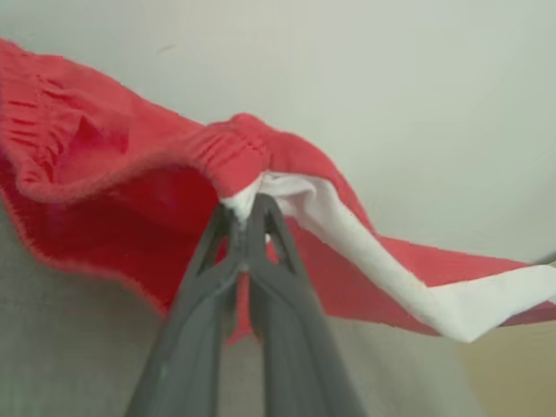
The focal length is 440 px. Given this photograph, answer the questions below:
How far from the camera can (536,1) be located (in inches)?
20.64

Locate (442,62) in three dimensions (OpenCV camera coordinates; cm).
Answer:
(20.5, -18.2, 55.6)

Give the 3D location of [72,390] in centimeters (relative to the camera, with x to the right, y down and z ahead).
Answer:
(-7.5, 6.7, 15.4)

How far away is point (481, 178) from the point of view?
2.578 ft

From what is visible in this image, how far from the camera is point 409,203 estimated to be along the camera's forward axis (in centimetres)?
77.9

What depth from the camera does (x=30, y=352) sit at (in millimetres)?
149

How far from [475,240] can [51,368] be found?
0.954 meters

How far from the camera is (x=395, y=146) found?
2.137ft

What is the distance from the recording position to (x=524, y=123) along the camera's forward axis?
0.700 metres

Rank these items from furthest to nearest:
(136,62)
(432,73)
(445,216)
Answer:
(445,216), (432,73), (136,62)

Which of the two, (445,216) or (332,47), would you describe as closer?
(332,47)

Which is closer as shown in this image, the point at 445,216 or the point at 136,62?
the point at 136,62

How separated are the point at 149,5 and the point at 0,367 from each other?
34.3 centimetres

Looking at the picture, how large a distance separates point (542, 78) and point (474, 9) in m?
0.198

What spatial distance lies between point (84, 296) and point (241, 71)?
34.7cm

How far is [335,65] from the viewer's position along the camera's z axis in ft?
1.666

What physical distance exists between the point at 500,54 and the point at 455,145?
0.156 meters

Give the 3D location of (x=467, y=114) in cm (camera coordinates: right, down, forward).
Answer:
(27.0, -13.4, 64.4)

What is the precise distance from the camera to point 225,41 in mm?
439

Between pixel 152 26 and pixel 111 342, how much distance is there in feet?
1.048

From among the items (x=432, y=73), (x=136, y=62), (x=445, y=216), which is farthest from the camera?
(x=445, y=216)

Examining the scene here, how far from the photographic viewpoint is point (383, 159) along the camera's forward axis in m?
0.667

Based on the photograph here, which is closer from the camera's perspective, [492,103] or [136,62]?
[136,62]
